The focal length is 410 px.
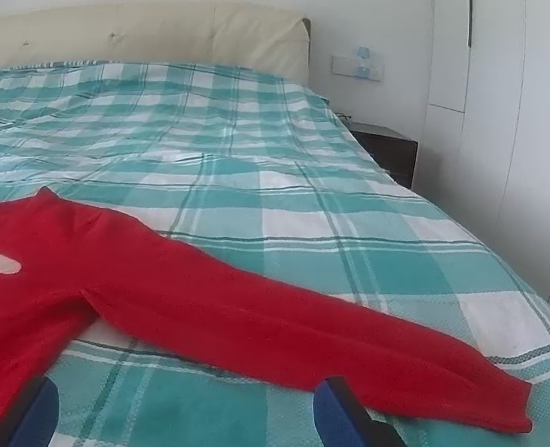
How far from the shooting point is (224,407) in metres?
0.216

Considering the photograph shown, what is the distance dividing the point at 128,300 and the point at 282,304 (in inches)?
4.65

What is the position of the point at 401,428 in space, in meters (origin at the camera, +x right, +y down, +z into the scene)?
(0.082, 0.118, 0.217)

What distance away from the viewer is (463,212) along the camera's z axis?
5.191ft

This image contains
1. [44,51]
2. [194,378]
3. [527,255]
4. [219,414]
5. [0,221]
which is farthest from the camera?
[44,51]

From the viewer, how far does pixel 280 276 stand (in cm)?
36.1

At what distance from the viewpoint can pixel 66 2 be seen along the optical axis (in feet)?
5.218

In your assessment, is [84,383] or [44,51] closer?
[84,383]

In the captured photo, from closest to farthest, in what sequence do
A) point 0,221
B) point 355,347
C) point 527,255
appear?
1. point 355,347
2. point 0,221
3. point 527,255

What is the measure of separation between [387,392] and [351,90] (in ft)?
6.042

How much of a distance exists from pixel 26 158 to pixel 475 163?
1.524m

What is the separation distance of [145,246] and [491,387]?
31.6cm

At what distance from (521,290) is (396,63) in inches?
70.02

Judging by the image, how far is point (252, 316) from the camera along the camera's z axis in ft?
0.974

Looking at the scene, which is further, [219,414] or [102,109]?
[102,109]

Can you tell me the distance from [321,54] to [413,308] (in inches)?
68.22

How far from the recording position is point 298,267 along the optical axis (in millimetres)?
376

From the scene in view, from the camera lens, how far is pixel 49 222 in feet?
1.288

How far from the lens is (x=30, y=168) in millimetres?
639

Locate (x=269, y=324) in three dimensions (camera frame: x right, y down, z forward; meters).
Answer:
(-0.003, 0.072, 0.290)

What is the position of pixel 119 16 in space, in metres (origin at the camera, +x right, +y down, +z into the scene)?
(-0.617, -0.924, 1.536)

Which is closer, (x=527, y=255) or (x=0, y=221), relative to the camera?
(x=0, y=221)

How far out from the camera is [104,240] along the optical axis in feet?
1.201
